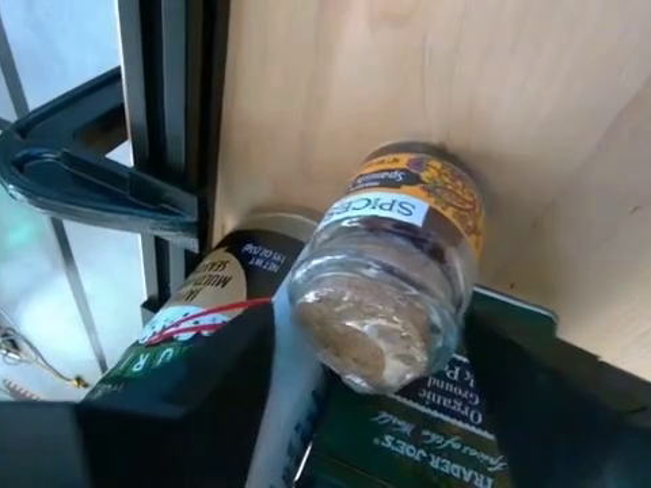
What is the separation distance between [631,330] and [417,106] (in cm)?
9.5

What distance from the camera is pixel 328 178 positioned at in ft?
0.459

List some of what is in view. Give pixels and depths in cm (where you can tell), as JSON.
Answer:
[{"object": "black frame rail", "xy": [172, 122], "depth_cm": 12.6}, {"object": "clear round spice jar", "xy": [388, 271]}]

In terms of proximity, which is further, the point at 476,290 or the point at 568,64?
the point at 476,290

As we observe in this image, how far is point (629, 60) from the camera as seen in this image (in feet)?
0.303

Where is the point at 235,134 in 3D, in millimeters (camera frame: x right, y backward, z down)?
(-30, -143, -36)

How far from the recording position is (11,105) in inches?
58.59

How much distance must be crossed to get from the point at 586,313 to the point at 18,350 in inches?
156.51

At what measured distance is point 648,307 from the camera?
12.7cm

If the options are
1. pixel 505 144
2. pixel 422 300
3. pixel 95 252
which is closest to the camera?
pixel 422 300

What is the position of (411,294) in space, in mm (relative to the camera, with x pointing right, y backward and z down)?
(17, -89, 10)

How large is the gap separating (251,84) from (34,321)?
10.718 feet

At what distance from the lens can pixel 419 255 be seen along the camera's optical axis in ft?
0.304

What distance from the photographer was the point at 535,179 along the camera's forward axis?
0.115m

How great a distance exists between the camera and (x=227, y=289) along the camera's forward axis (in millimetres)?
123

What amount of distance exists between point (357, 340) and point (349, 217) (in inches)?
1.08

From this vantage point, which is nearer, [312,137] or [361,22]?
[361,22]

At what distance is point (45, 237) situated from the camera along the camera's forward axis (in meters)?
2.003
